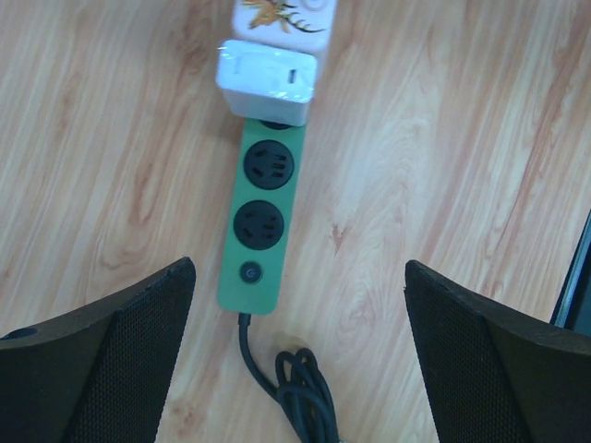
**Question:** Camera-wise, the surface at (x=497, y=404) or the surface at (x=377, y=273), which is closer? Tell me briefly.
**Answer:** The surface at (x=497, y=404).

**Question:** the depth at the surface at (x=494, y=221)? Tell me briefly.
**Answer:** I'd say 30.6 centimetres.

**Question:** Determine the additional camera distance of the surface at (x=46, y=111) over the surface at (x=90, y=341). Tell me briefly.
**Answer:** The surface at (x=46, y=111) is farther by 20.3 centimetres.

**Question:** Check whether the distance from the camera to the surface at (x=133, y=61) exceeds 40 centimetres. (Y/N)
**Answer:** N.

**Question:** From the camera, how far is the surface at (x=345, y=286)? Tell me briefly.
**Answer:** Roughly 29.9 centimetres.

